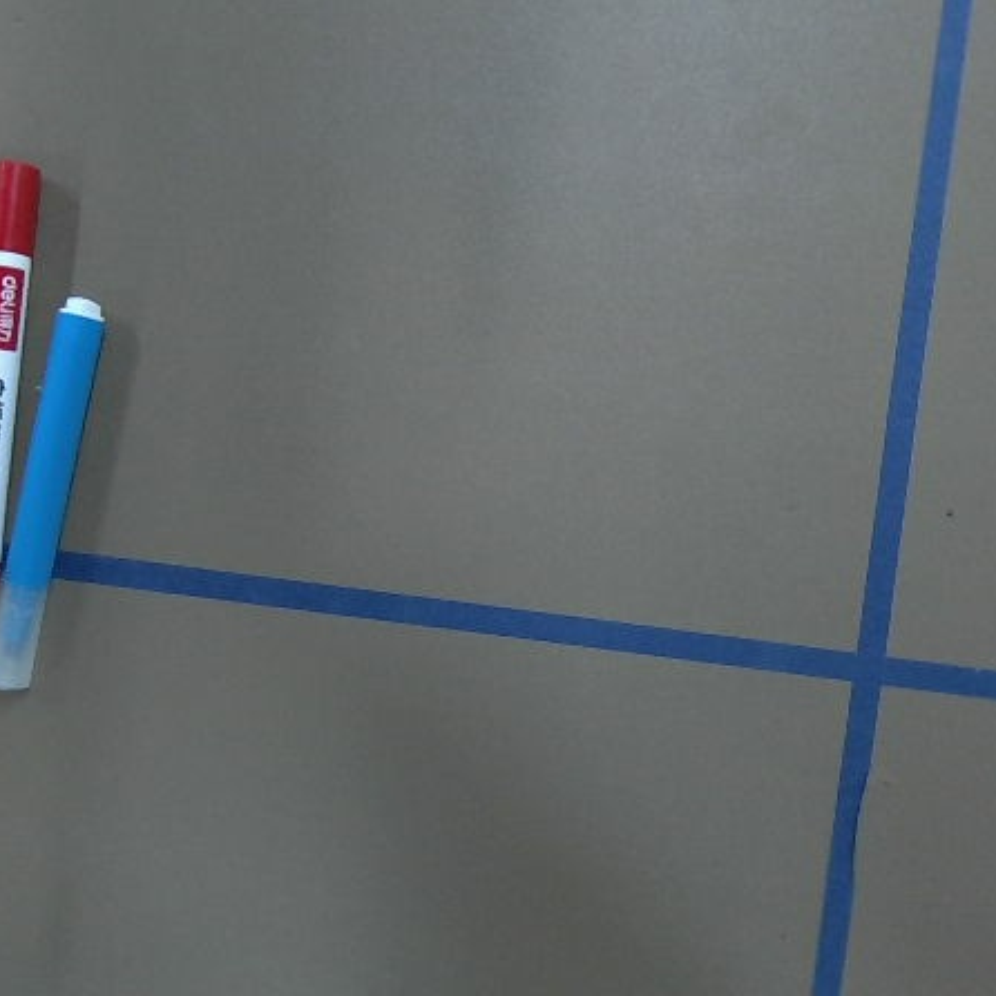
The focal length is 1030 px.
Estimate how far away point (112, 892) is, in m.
0.355
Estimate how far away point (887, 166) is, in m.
0.359
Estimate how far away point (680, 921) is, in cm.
35.6
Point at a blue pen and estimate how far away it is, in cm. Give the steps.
Location: (74, 349)
Edges: (3, 688), (85, 299)
Apparent span = √((85 - 3)² + (688 - 299)²) = 398 px
Real span ≈ 13.4 cm
Distance from the camera = focal length · real span / apparent span = 1030 · 13.4 / 398 = 34.7 cm
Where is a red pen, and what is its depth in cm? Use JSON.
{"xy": [16, 182], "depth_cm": 34.7}
